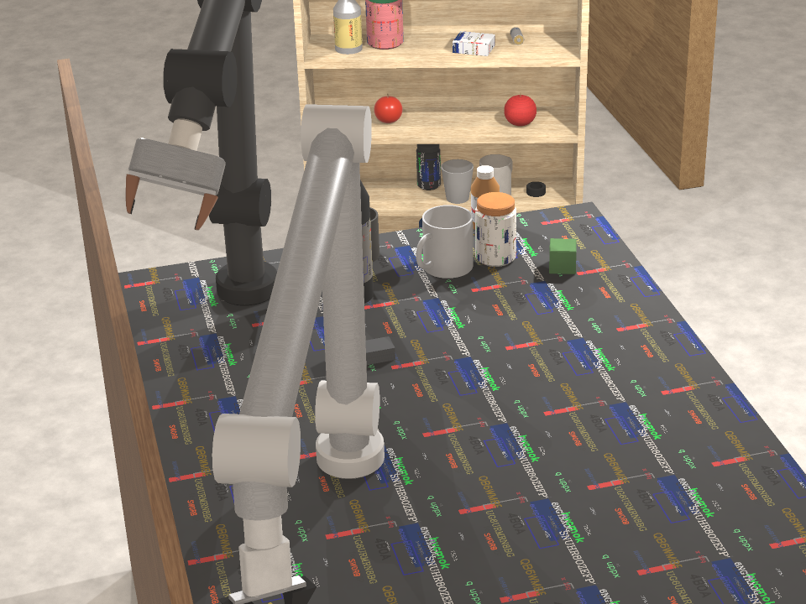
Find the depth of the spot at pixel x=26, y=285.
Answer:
~4.19 m
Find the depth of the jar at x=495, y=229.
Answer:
~2.82 m
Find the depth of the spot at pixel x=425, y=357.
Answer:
~2.62 m
